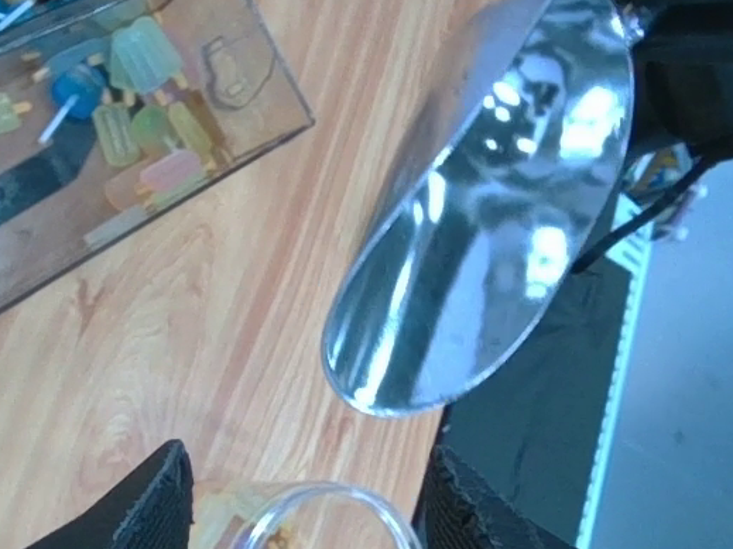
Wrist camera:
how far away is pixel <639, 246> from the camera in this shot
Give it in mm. Along the camera's viewing axis, pixel <639, 246> is 631 mm out.
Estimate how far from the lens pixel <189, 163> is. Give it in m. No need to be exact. Pixel <189, 163> is at a depth of 0.42 m.
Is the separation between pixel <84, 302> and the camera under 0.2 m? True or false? False.
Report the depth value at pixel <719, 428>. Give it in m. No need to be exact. Along the camera's viewing axis, pixel <719, 428> is 0.65 m out.
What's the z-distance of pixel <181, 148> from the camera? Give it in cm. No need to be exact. Pixel <181, 148> lies at roughly 42 cm from the camera.
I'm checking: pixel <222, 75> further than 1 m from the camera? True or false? False.
